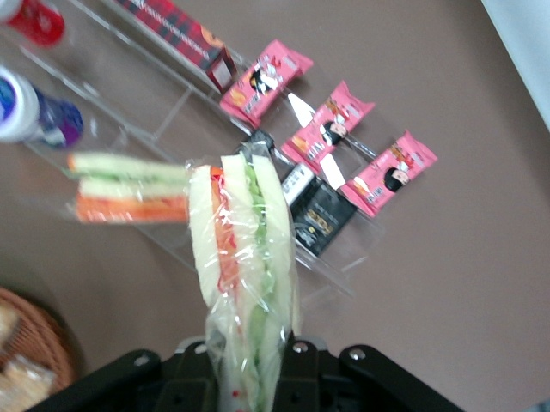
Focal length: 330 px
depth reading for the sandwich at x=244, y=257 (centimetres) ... 14.6
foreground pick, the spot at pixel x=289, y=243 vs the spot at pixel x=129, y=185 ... spot at pixel x=289, y=243
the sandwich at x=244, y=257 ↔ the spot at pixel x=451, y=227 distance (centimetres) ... 42.9
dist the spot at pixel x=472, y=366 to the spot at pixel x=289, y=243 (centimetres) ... 48.1
